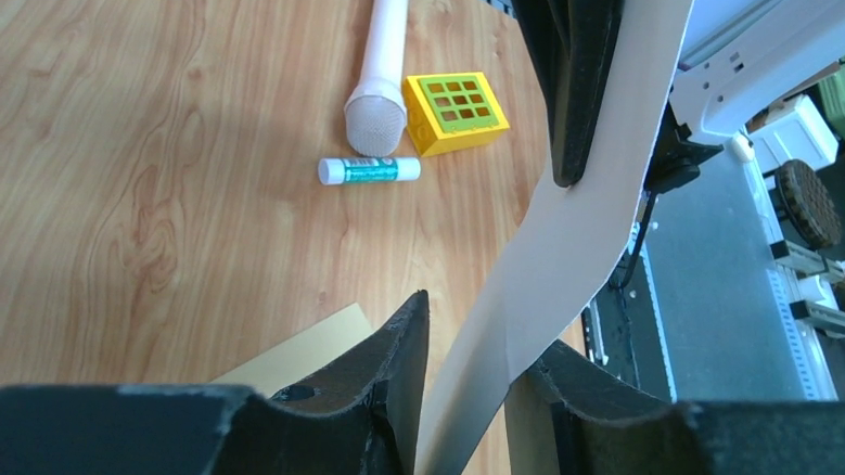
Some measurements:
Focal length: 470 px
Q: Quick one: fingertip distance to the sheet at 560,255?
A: My estimate: 0.04 meters.
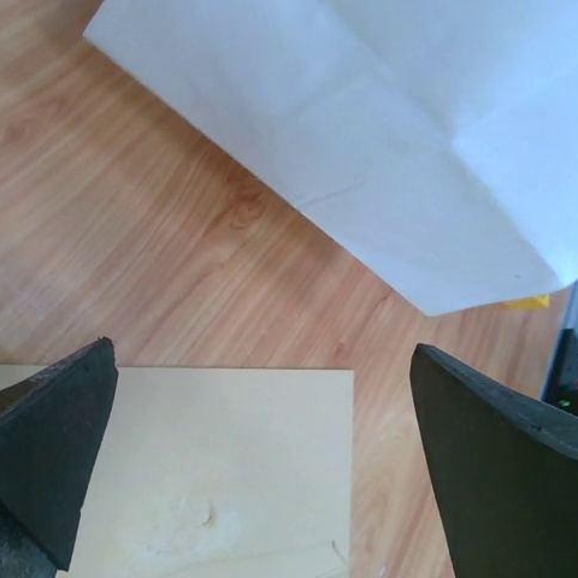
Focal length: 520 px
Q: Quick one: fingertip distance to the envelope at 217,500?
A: My estimate: 0.11 meters.
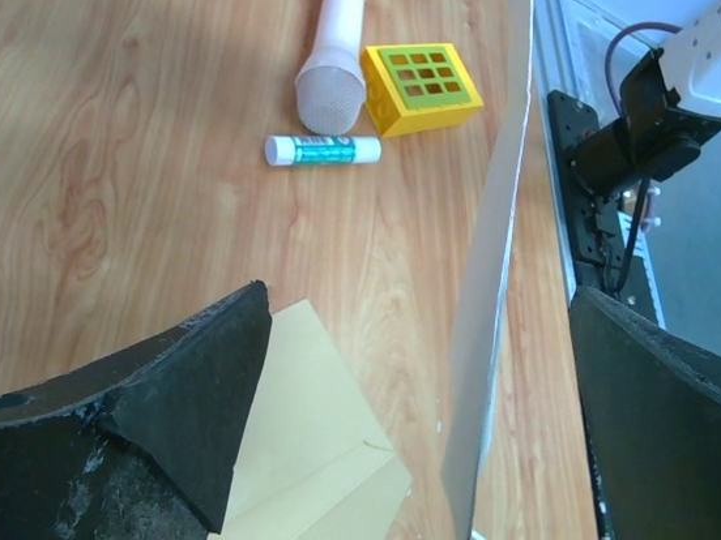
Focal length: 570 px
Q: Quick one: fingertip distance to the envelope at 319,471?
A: My estimate: 0.21 meters.
